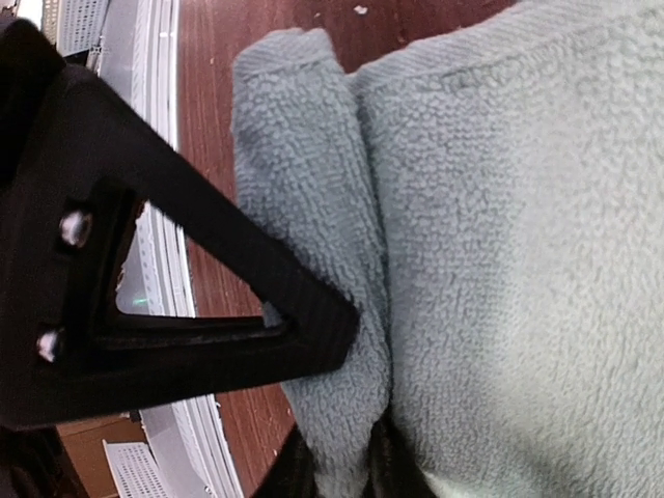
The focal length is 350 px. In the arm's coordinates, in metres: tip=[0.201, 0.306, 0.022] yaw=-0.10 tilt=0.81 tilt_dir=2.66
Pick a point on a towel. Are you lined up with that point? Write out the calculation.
Towel: pixel (513, 129)
Where the gripper would land if it went straight down: (353, 428)
Error right in the picture ~ 0.040 m
Error up in the picture ~ 0.079 m
Picture right, in the arm's axes = (cos(yaw), sin(yaw)) = (cos(-0.10), sin(-0.10)) = (0.995, -0.100)
Picture up, in the arm's axes = (-sin(yaw), cos(yaw)) = (0.100, 0.995)
Move = error right * picture right + error up * picture up = 0.040 * (0.995, -0.100) + 0.079 * (0.100, 0.995) = (0.048, 0.075) m
Goal = tip + move = (0.201, 0.306) + (0.048, 0.075) = (0.249, 0.381) m
Length of the move = sqrt(0.048**2 + 0.075**2) = 0.089 m
Lined up (within 0.02 m)? 0.089 >= 0.02, so no
